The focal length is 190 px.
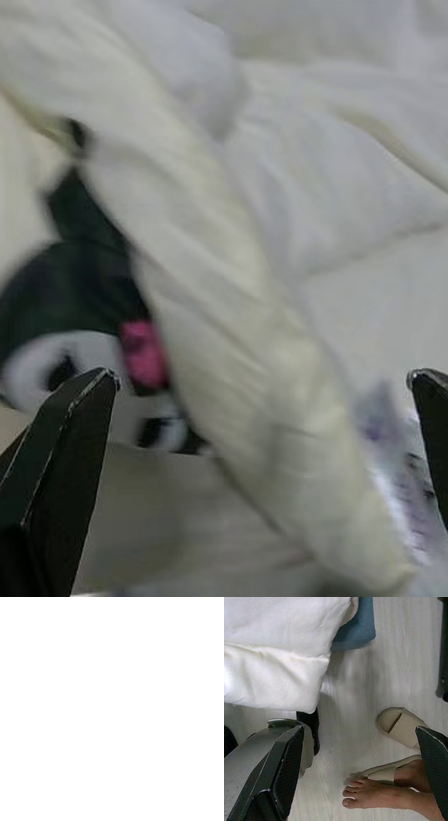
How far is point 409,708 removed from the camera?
628mm

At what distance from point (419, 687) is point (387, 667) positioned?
0.13m

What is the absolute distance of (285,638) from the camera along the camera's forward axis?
0.19 metres

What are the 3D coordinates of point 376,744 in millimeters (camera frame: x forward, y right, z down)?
(639, 140, 122)

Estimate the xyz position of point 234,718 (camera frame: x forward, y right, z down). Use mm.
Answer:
(607, -320, 30)

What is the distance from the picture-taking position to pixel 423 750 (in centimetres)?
10.3

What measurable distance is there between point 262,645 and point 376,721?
0.49 meters

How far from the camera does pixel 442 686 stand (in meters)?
0.63

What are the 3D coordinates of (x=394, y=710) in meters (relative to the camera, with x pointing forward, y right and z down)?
(0.606, 0.191, 0.005)

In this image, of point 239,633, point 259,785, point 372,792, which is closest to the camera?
point 259,785

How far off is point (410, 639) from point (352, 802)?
56.7 centimetres

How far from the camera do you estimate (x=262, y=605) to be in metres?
0.17

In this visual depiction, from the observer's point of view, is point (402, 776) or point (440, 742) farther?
point (402, 776)

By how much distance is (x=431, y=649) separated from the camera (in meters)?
0.61

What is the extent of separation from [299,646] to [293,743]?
14.2cm

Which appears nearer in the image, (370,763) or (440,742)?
(440,742)

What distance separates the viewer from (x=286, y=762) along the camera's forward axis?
81 millimetres

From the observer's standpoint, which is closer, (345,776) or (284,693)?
(284,693)

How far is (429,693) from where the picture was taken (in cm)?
62.9

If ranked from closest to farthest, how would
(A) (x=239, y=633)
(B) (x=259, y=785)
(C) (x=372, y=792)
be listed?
(B) (x=259, y=785) → (A) (x=239, y=633) → (C) (x=372, y=792)

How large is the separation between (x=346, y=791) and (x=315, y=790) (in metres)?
0.11

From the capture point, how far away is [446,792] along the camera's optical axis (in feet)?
0.26

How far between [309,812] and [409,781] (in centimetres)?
35.8
